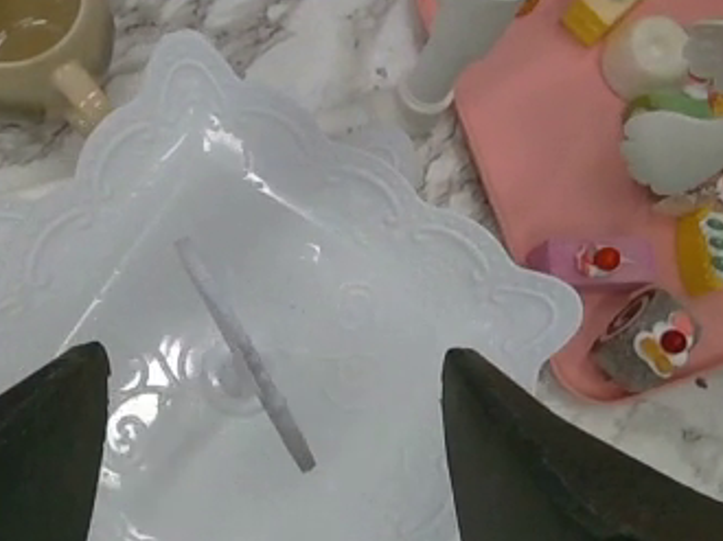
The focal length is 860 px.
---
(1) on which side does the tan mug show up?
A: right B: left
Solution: B
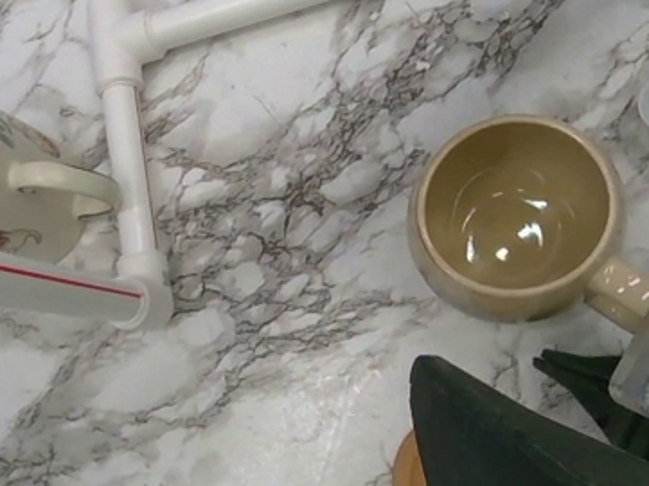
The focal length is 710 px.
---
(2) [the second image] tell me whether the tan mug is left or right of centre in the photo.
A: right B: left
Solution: A
